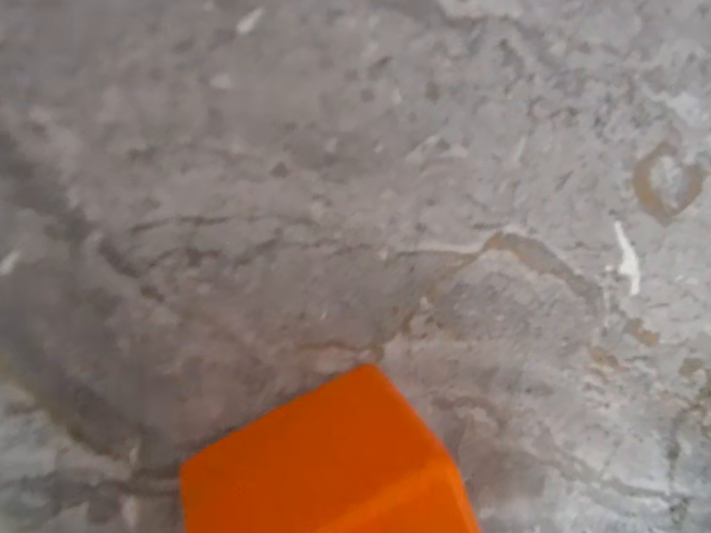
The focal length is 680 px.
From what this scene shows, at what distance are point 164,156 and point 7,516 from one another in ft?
0.150

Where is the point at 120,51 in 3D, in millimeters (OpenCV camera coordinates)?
(-25, -21, 79)

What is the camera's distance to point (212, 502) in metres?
0.082

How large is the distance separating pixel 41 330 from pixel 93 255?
1.0cm

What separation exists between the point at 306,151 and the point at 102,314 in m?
0.030

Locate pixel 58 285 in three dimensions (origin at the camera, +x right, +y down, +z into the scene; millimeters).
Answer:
(-33, 2, 83)

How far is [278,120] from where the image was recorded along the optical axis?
0.085 meters

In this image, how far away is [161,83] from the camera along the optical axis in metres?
0.081

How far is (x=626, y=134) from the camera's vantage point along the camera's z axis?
99 mm

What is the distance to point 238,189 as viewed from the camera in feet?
0.282

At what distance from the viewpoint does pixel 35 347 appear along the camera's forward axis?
84 mm

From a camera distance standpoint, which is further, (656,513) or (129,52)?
(656,513)

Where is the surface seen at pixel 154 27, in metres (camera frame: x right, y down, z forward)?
(-0.021, -0.024, 0.079)

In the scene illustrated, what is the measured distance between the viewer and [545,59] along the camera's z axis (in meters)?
0.092

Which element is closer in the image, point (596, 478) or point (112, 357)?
point (112, 357)

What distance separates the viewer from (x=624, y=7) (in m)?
0.094

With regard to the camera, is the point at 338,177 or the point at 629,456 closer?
the point at 338,177

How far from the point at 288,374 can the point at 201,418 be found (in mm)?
12

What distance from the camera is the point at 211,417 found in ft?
0.302

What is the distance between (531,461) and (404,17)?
0.068 meters

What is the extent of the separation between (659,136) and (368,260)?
0.161 feet
